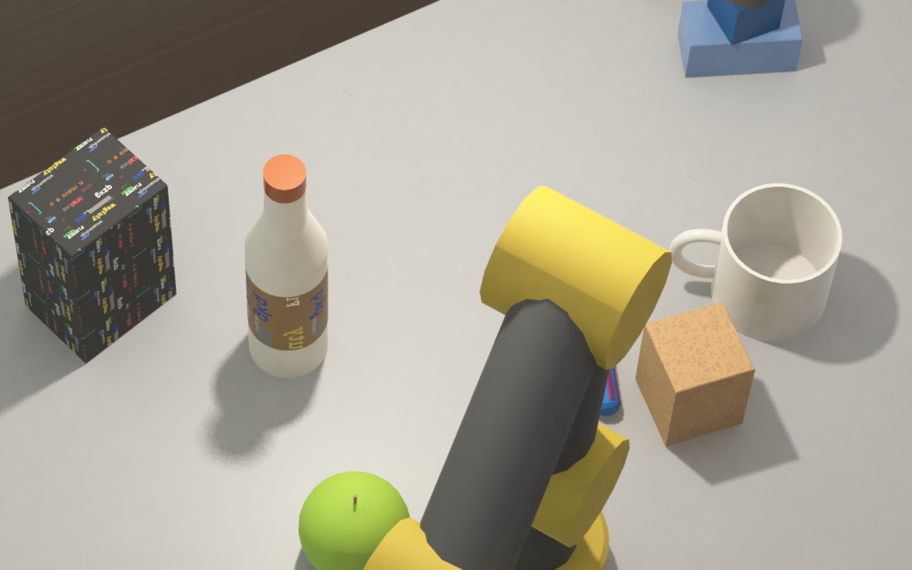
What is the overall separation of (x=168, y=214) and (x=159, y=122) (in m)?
0.198

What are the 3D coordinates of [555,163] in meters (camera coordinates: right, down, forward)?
(0.079, -0.096, 2.359)

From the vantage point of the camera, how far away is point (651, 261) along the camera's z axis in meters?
1.837

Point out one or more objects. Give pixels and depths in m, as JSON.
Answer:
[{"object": "box", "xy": [94, 244], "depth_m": 2.131}]

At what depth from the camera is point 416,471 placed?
2.206 meters

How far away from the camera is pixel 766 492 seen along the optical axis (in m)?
2.207

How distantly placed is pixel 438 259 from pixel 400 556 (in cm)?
53.5

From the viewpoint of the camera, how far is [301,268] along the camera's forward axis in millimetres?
2125

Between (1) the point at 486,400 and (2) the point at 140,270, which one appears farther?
(2) the point at 140,270

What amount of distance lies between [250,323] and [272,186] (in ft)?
0.597

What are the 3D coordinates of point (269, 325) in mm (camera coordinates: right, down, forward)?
(-137, 30, 2185)

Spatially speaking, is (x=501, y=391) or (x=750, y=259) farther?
(x=750, y=259)

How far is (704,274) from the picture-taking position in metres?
2.282

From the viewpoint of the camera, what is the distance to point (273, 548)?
2.168 metres

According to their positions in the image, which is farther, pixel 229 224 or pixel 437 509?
pixel 229 224

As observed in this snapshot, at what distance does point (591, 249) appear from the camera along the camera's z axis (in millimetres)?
1839

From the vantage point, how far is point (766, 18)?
2.362m

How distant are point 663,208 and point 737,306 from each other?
0.406 feet
